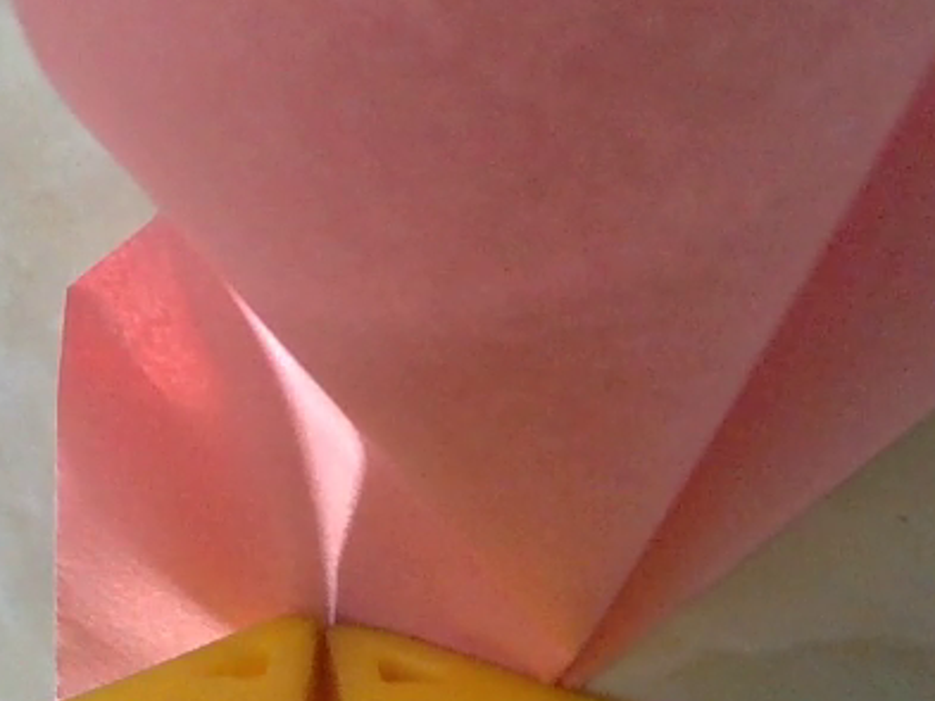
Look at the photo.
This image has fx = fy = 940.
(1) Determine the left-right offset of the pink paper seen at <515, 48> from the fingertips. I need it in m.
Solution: Estimate: 0.011 meters right.
